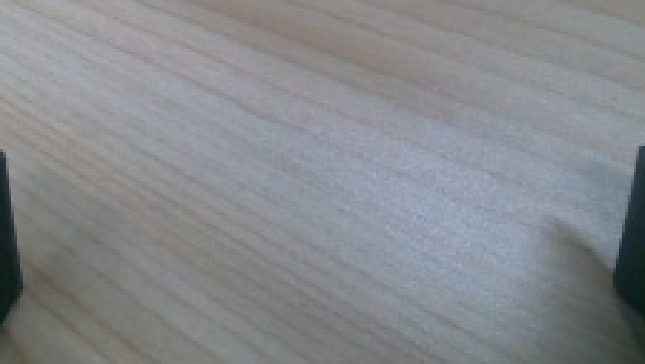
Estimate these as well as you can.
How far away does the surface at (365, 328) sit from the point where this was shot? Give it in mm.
I'd say 115 millimeters.
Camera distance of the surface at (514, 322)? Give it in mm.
The surface at (514, 322) sits about 117 millimeters away.
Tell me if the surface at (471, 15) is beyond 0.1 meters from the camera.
yes
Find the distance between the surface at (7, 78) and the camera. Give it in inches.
I'd estimate 4.9 inches.
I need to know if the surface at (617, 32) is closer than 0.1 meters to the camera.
no
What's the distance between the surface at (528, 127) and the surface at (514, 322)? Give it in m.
I'd say 0.040 meters.
